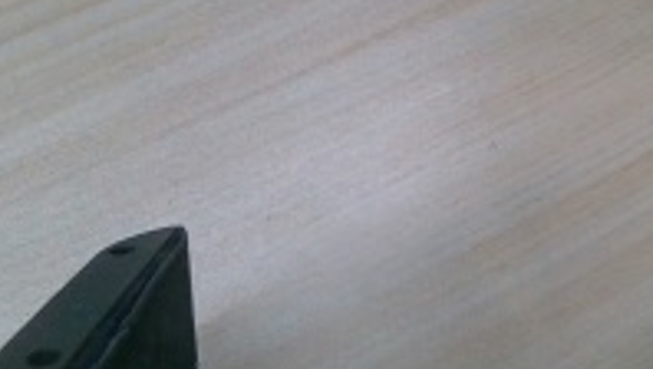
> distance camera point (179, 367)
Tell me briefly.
Point (179, 367) is at a depth of 9.1 cm.
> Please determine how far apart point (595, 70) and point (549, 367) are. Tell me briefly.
Taking depth into account, point (595, 70) and point (549, 367) are 6.3 cm apart.
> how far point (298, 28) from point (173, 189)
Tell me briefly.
The vector from point (298, 28) to point (173, 189) has a length of 4.1 cm.
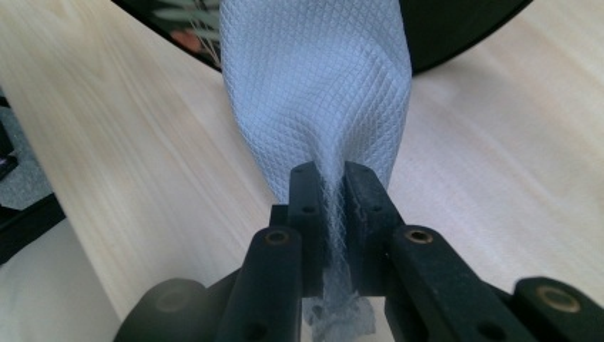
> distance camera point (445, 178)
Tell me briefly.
Point (445, 178) is at a depth of 16.7 cm.
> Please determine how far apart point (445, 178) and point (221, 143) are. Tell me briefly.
Taking depth into account, point (445, 178) and point (221, 143) are 13.3 cm apart.
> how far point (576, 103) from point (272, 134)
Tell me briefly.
The vector from point (576, 103) to point (272, 134) has a length of 16.7 cm.
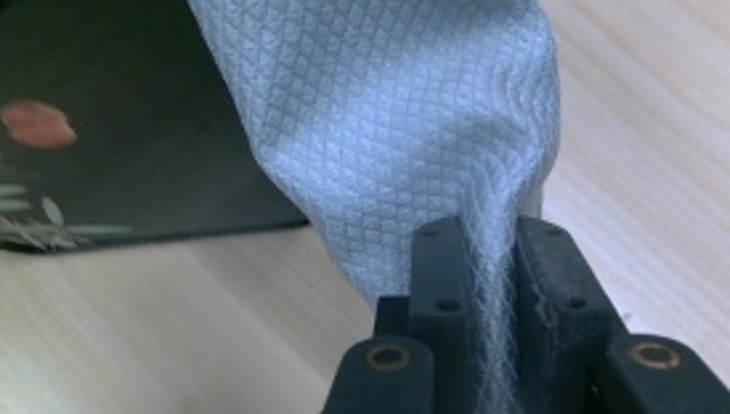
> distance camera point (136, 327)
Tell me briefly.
Point (136, 327) is at a depth of 21.9 cm.
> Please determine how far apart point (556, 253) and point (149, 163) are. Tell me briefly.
Taking depth into account, point (556, 253) and point (149, 163) are 12.4 cm apart.
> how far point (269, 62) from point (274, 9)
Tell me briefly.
The vector from point (269, 62) to point (274, 9) has a length of 0.8 cm.
